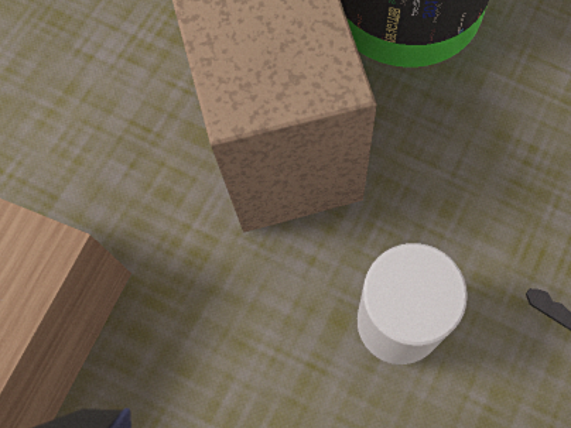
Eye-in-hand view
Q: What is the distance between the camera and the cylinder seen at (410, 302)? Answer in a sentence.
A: The depth is 7.4 inches.
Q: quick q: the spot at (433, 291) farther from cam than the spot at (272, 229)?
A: nope
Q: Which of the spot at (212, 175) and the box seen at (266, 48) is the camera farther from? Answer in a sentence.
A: I'd go with the spot at (212, 175).
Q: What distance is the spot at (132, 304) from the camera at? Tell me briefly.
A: Around 9.3 inches.
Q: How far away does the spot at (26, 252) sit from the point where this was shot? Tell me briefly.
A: Roughly 7.8 inches.
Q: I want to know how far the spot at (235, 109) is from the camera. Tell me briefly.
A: Somewhere near 7.0 inches.
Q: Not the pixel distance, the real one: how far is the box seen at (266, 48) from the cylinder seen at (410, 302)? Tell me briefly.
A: 3.1 inches or so.
